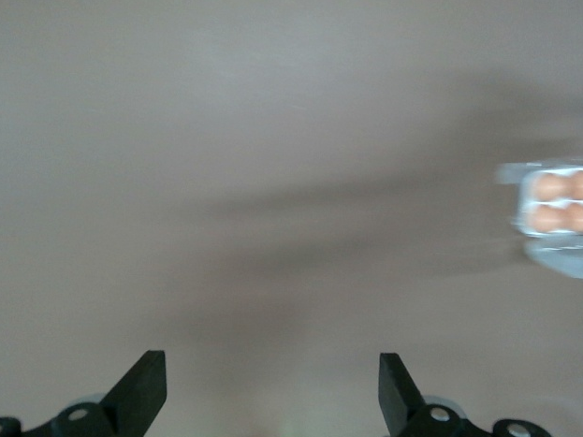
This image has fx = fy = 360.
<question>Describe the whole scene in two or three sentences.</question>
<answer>A mostly bare, greyish-beige surface fills the view, with soft shadows running across it. At the right edge, partly cut off, is a clear carton of rounded brown objects that look like eggs. Two black gripper fingers reach in from the bottom left and bottom right.</answer>
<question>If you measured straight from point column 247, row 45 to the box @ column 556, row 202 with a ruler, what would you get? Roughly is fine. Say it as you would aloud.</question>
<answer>Nineteen inches.</answer>
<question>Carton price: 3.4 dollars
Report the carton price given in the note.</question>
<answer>The carton price is 3.4 dollars.</answer>
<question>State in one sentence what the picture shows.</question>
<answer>A clear carton holding brown, egg-like objects sits at the right edge of a plain greyish-beige surface, with two black gripper fingers visible at the bottom.</answer>
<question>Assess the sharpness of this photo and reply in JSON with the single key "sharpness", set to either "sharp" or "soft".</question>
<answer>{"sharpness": "soft"}</answer>
